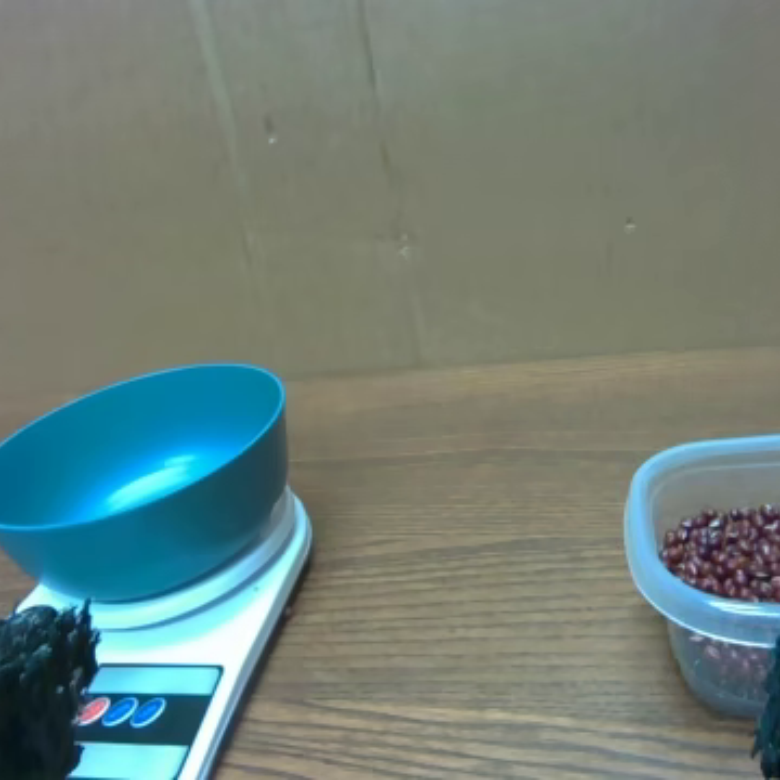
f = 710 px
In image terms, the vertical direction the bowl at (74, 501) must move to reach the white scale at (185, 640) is down.
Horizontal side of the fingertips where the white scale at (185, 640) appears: left
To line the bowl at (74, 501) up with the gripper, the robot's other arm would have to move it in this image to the right.
